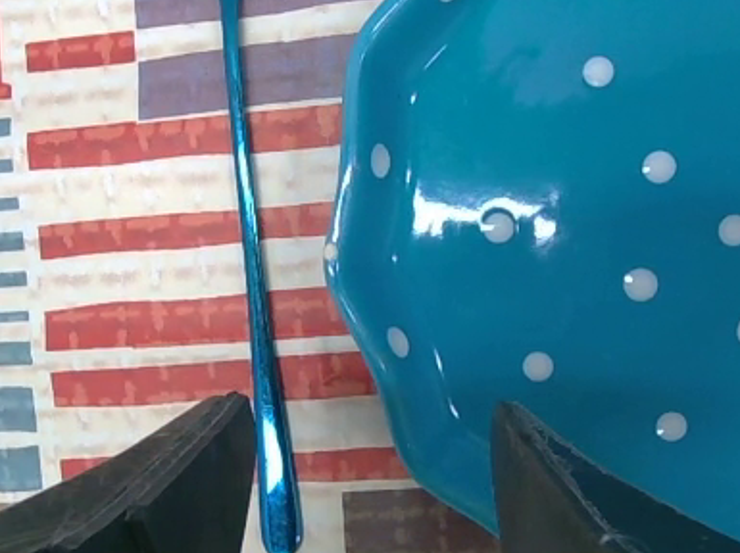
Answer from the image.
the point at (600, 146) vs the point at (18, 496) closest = point at (600, 146)
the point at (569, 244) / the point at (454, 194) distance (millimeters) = 31
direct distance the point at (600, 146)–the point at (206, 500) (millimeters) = 126
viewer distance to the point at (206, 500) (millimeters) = 124
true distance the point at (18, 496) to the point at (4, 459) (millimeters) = 12
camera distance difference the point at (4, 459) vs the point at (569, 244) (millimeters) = 32
